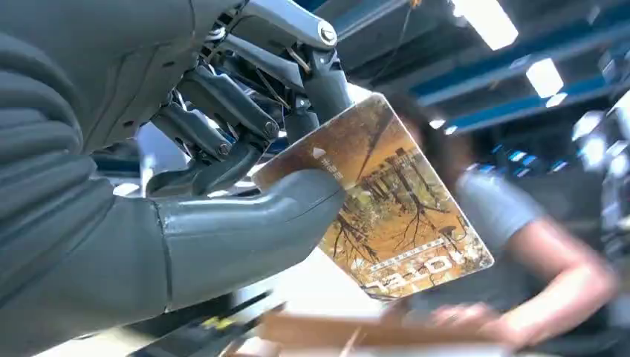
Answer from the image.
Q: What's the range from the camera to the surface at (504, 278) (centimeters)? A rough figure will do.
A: 63
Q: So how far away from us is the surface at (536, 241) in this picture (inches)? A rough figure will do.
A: 22
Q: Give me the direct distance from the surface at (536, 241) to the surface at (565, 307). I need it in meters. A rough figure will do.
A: 0.12
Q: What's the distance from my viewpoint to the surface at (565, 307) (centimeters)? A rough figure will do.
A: 49
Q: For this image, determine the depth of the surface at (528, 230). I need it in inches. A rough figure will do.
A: 23
